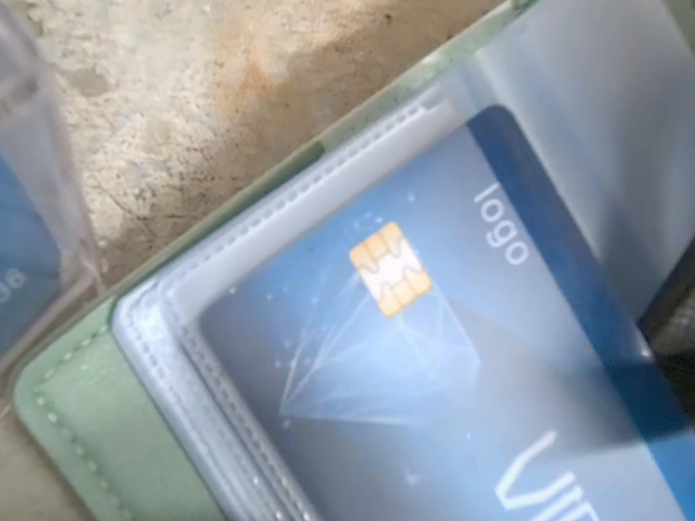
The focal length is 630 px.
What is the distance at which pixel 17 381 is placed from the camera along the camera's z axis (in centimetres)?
8.2

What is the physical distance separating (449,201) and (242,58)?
48mm

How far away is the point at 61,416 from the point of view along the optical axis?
0.275 feet

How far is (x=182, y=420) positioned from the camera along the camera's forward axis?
0.088 metres

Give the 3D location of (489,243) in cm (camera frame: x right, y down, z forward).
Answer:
(2.0, -0.2, 9.5)

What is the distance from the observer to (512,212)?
0.095 m

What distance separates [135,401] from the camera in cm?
8.7

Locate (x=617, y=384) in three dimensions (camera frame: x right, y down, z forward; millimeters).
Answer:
(40, 18, 100)

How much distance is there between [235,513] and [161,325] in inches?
1.09

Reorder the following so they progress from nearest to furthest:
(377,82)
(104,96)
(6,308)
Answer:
1. (6,308)
2. (104,96)
3. (377,82)

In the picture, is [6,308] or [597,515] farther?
[597,515]

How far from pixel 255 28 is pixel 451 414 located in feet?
0.240

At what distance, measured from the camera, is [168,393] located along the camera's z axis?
8.7cm

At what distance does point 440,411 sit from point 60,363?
0.055m

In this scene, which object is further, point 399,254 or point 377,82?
point 377,82

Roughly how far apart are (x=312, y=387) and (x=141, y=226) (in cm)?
3.7

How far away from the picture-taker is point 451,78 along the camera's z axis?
3.90 inches

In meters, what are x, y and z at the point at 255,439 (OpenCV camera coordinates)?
(-0.014, 0.024, 0.090)

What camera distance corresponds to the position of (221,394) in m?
0.089

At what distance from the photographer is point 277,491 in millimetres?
91

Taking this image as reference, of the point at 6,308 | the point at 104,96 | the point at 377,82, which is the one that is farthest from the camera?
the point at 377,82

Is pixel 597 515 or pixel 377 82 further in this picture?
pixel 377 82

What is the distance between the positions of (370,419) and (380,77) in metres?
0.067
